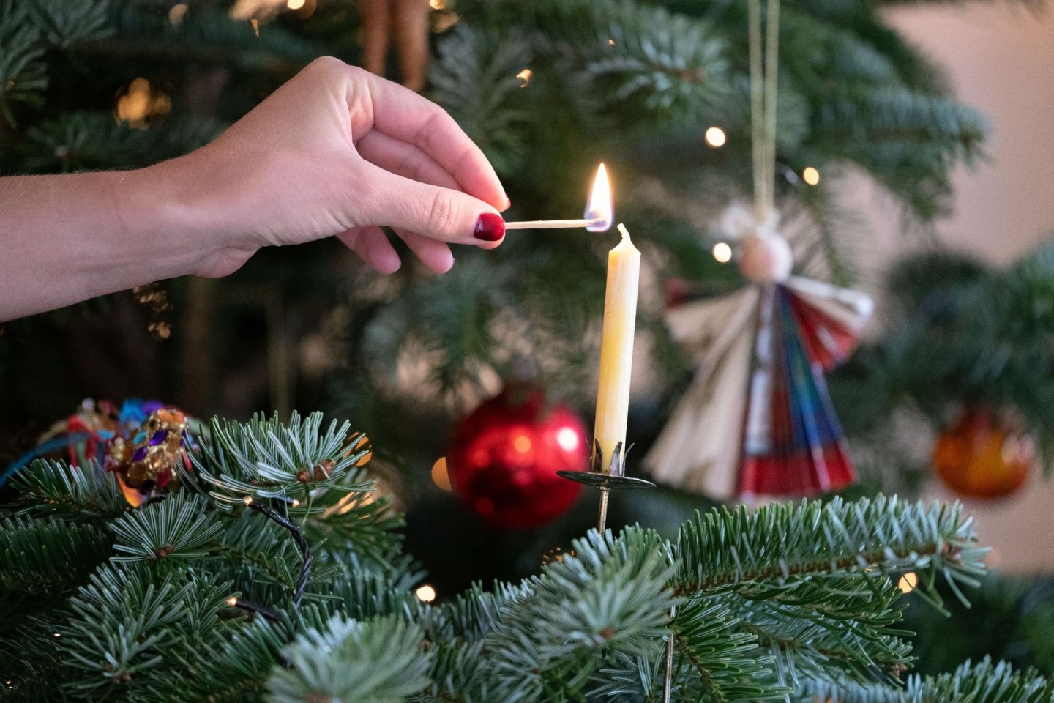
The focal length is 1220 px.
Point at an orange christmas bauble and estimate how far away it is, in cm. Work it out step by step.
Position in the image: (982, 455)
Opposite edges: (934, 448), (1031, 463)
Apparent span = √((1031 - 934)² + (463 - 448)²) = 98 px
Actual span ≈ 6.8 cm
Distance = focal length × actual span / apparent span = 1220 × 6.8 / 98 = 84.7 cm
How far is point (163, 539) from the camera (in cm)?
37.5
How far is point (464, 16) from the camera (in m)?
0.631
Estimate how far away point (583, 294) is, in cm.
65.0
